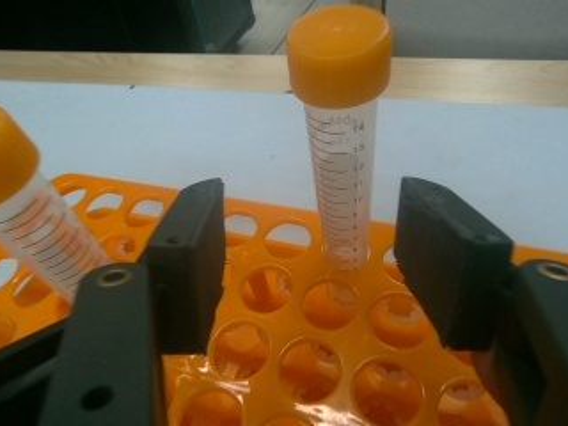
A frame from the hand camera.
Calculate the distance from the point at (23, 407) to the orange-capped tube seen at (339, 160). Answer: 3.2 inches.
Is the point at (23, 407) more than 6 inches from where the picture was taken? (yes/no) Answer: No.
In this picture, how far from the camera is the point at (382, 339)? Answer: 4.6 inches.
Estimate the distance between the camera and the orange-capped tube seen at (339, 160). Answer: 3.9 inches.
